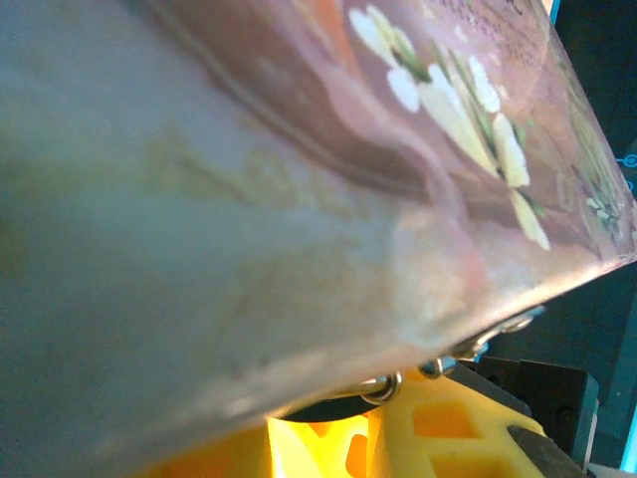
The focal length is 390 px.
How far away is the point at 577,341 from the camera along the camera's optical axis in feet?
1.88

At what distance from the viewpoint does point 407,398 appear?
0.07m

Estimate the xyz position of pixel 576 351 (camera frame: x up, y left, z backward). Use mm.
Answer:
(-168, -386, -573)

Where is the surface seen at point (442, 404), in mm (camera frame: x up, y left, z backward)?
(-29, -22, -68)

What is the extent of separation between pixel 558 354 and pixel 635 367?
0.09 meters

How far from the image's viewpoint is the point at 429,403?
0.07 metres

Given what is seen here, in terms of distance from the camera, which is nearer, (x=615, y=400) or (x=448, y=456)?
(x=448, y=456)

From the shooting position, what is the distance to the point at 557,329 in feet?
1.94

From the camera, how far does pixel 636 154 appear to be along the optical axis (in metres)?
0.54

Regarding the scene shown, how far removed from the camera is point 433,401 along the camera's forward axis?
69mm

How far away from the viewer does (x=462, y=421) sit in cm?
6.2

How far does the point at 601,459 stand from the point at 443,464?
690 millimetres

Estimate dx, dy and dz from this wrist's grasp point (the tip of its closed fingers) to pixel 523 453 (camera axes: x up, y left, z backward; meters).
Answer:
(0.004, -0.027, 0.039)

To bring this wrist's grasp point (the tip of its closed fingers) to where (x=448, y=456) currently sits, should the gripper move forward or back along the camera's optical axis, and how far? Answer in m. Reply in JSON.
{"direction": "back", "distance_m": 0.039}

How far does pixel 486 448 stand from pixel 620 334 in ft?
2.09

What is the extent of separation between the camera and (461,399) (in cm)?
6.8

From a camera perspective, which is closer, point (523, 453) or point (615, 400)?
point (523, 453)

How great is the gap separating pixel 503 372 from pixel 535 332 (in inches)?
21.66

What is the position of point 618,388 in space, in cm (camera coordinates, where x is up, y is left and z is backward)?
(-21.1, -42.2, -53.8)

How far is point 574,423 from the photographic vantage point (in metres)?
0.12

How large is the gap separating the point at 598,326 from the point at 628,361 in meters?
0.06

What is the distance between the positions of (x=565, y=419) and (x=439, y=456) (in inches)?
3.60

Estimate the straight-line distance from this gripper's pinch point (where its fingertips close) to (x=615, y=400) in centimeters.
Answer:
64.2
